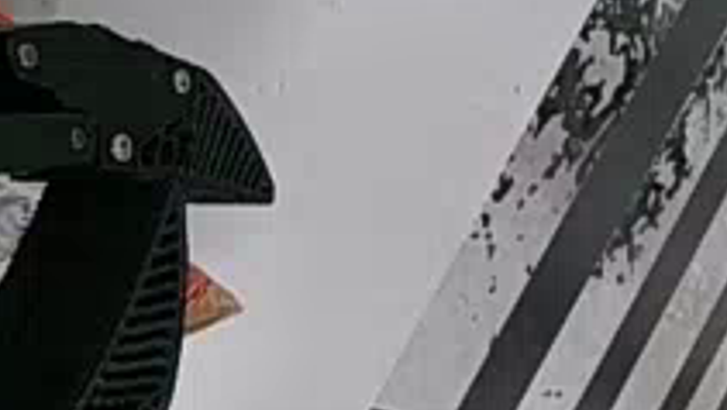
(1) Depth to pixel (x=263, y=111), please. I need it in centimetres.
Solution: 43.0
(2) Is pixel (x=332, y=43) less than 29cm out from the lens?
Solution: Nope.
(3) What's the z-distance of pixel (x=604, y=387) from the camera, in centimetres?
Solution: 272.1
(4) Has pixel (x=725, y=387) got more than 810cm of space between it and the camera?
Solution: Nope.
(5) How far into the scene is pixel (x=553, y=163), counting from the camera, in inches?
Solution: 77.8
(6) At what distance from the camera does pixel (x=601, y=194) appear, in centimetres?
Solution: 219.6
